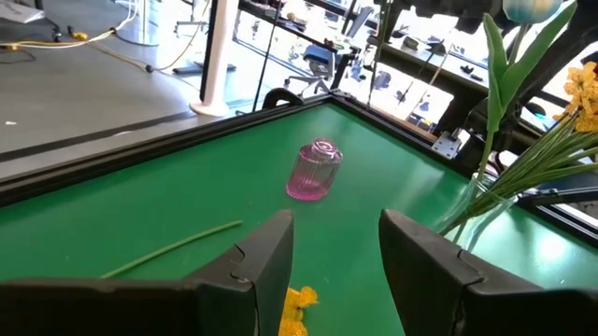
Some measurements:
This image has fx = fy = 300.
The small pink vase at (313, 172) is how far from the camera? Round it.

~40 cm

Which is the closer of the two, the spot at pixel (81, 102) or the spot at pixel (425, 312)?

the spot at pixel (425, 312)

Could you estimate how far the spot at pixel (329, 35) is from the camera? Round it.

~209 cm

Give the 3D distance separating the spot at pixel (161, 72) and the small pink vase at (313, 172). Round it.

~264 cm

Checking: how far is the spot at pixel (161, 72) from my camera right now? Round it.

~258 cm

What distance separates the spot at pixel (360, 130) from the spot at pixel (425, 312)? Round it.

~66 cm

need distance the spot at pixel (329, 35) to the spot at pixel (469, 290)
Round it.

~225 cm

From the viewpoint of this shot, is the spot at pixel (360, 130) under 30 cm away?

no

